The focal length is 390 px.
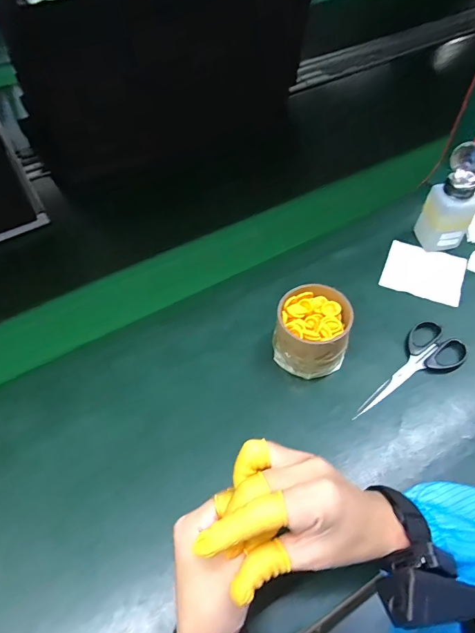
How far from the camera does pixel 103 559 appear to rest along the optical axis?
1.121ft

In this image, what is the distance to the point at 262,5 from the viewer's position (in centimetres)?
69.3

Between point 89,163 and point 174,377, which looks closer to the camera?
point 174,377

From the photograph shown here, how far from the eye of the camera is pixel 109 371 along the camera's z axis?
488 millimetres

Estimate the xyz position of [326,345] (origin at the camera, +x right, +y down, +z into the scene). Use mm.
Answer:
(93, 33, 396)

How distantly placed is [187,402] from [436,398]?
0.282m

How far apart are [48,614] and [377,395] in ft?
1.254

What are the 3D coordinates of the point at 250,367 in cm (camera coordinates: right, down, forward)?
(1.7, 6.4, 45.2)

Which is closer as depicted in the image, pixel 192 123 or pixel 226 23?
pixel 226 23

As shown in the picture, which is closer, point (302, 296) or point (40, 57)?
point (302, 296)

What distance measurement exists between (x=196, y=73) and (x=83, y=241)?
37.7 cm

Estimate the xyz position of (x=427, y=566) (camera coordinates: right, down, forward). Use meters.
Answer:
(0.124, 0.164, 0.230)

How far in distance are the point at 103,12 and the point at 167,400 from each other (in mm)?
639

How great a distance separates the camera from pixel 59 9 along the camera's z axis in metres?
0.671

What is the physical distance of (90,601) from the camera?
322 mm

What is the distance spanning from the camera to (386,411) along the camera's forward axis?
41.3 cm

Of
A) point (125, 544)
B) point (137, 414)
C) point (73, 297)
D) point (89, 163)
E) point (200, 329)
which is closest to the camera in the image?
point (125, 544)

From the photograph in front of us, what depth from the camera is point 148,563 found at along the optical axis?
339 millimetres

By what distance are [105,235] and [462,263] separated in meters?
0.662

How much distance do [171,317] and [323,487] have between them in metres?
0.395

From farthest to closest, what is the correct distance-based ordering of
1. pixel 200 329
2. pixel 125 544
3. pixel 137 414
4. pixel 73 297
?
pixel 73 297
pixel 200 329
pixel 137 414
pixel 125 544

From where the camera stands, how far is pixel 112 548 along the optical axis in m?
0.347

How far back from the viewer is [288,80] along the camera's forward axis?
2.472 ft
